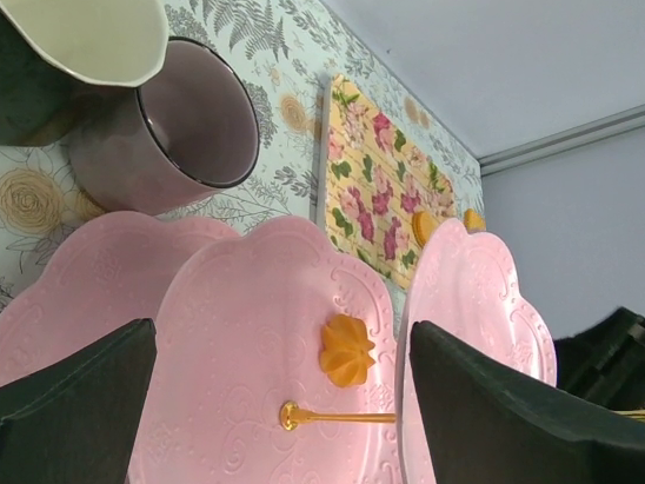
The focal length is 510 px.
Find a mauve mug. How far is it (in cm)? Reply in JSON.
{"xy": [144, 133], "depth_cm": 25.8}
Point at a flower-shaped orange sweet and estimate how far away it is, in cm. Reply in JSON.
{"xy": [345, 357], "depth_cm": 28.6}
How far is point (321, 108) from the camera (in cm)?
54.7
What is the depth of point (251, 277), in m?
0.246
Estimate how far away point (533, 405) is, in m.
0.085
